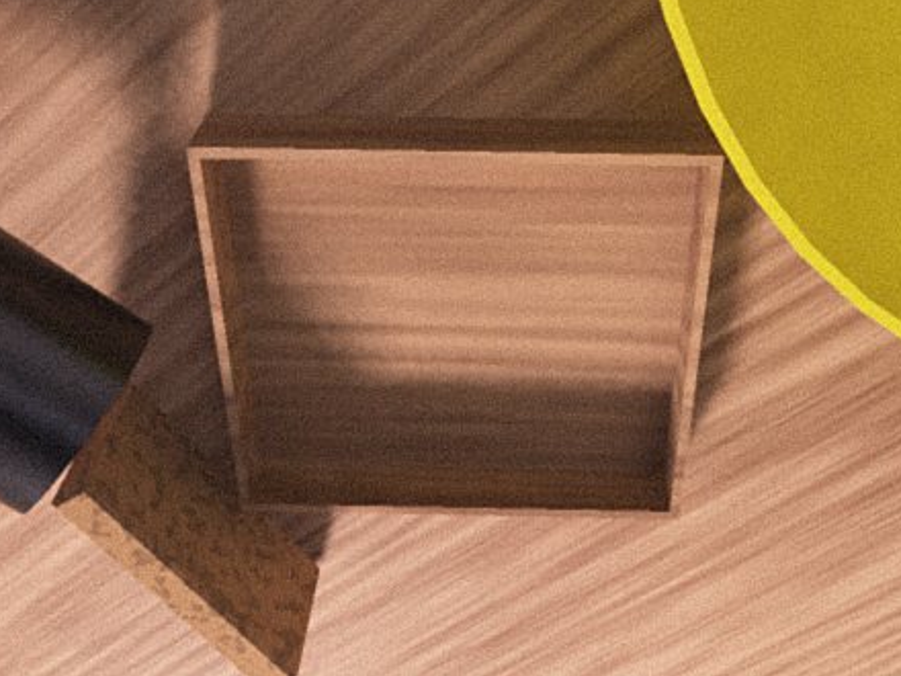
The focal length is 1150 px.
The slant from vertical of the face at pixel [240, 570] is 0°.
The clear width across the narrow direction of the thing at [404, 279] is 6.5 centimeters.
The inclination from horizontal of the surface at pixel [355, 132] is 90°.
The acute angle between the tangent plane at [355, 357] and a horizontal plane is 0°.
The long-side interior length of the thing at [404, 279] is 7.3 centimeters.
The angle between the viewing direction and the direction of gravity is 33°.
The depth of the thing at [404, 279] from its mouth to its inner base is 1.1 centimeters.
